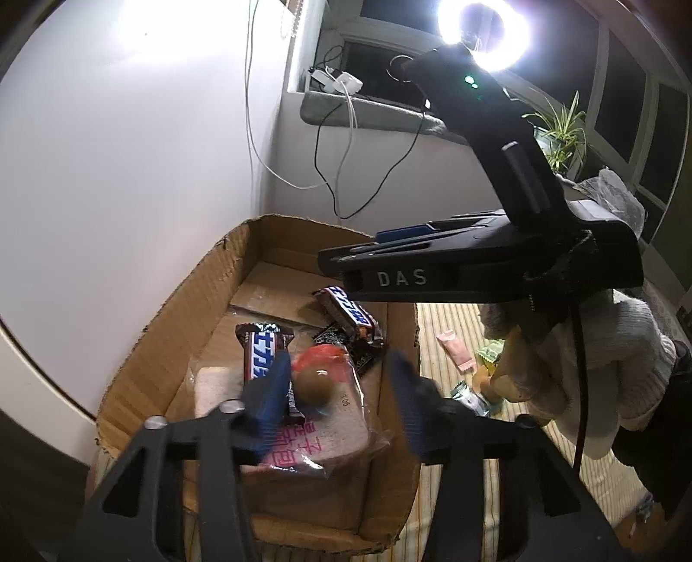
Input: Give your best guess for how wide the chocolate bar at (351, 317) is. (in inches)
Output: 1.0 in.
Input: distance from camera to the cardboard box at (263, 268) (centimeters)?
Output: 29.2 cm.
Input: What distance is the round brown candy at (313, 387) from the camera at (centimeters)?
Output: 15.1 cm.
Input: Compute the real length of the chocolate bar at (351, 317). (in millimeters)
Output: 73 mm.
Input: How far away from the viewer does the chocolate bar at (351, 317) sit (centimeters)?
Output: 22.2 cm.
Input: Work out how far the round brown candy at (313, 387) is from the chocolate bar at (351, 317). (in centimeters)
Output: 8.3 cm.
